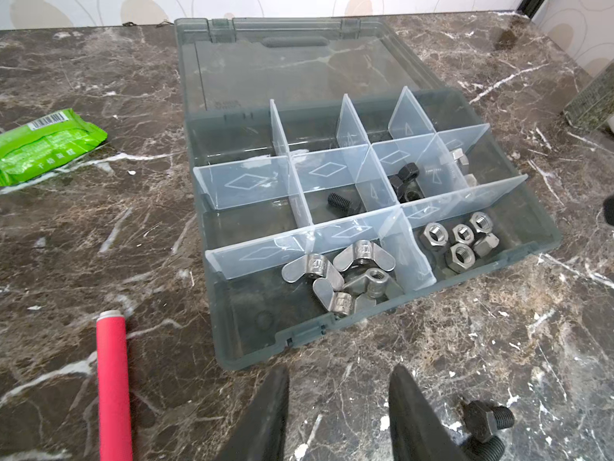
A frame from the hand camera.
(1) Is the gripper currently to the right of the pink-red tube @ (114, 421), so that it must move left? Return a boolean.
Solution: true
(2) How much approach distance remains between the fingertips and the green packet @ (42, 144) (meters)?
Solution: 0.172 meters
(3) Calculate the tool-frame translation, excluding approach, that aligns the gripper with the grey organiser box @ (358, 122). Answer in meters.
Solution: right: 0.021 meters, then up: 0.063 meters
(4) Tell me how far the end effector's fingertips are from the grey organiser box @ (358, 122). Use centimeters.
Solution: 20.9 centimeters
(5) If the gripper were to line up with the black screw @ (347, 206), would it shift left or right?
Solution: right
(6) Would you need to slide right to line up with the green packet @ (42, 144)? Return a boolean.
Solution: false
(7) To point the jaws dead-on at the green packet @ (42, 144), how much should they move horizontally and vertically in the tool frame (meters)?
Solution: left: 0.250 meters, then up: 0.050 meters
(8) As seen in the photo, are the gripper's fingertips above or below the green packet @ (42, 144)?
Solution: below
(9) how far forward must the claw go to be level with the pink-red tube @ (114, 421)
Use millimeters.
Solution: 35 millimeters
